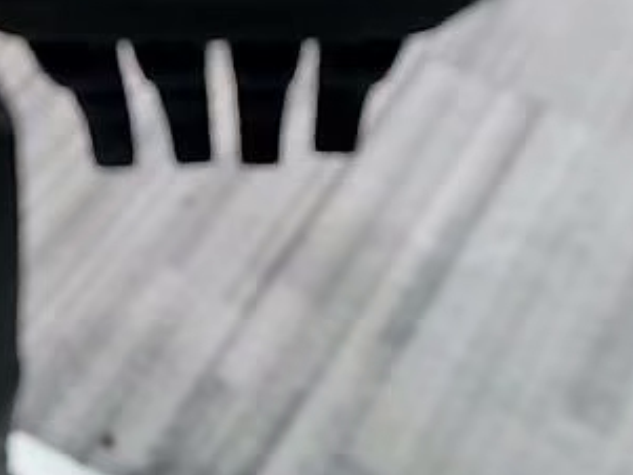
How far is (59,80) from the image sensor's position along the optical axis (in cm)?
8.5

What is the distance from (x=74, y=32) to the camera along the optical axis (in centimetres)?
5.8

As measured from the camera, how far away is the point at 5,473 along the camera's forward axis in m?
0.102

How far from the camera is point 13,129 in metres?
0.084

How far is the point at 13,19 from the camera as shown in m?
0.055

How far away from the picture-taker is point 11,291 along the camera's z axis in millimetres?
89
